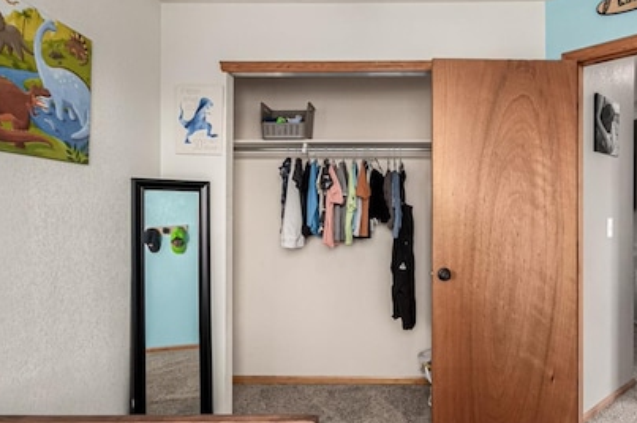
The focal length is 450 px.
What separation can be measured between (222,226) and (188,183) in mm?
303

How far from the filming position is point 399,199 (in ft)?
9.68

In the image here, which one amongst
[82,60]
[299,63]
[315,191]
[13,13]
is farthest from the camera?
[315,191]

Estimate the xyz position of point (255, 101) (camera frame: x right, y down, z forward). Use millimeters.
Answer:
(-426, -779, 3258)

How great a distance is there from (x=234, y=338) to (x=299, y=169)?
1.35 meters

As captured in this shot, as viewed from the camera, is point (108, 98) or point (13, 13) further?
point (108, 98)

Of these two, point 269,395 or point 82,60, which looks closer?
point 82,60

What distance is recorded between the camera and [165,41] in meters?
2.69

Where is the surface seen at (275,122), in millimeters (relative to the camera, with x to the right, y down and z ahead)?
(-256, -575, 2945)

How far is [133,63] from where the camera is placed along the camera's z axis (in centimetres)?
241

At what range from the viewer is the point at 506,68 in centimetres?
218

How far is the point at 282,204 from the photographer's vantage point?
124 inches

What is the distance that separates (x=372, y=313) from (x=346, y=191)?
3.07ft

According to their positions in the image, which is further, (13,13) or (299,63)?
(299,63)

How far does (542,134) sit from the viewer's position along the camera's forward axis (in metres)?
2.17

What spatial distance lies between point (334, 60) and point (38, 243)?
164 cm

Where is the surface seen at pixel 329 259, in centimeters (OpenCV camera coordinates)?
(10, 35, 328)

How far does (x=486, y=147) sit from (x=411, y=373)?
1814 millimetres

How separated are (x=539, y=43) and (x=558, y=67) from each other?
285 millimetres

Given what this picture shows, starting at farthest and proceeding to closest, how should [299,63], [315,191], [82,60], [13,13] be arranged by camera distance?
[315,191] → [299,63] → [82,60] → [13,13]

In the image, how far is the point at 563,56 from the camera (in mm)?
2254

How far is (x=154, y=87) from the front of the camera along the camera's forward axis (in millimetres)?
2609

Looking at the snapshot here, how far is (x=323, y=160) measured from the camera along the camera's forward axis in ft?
10.1
